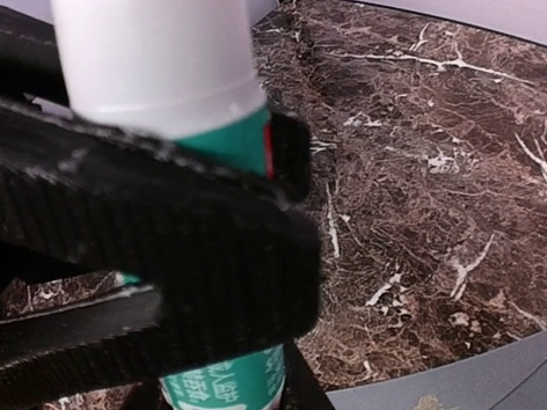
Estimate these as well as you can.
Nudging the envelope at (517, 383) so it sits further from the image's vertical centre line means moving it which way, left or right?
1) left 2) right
2

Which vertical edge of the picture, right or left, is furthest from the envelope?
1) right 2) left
2

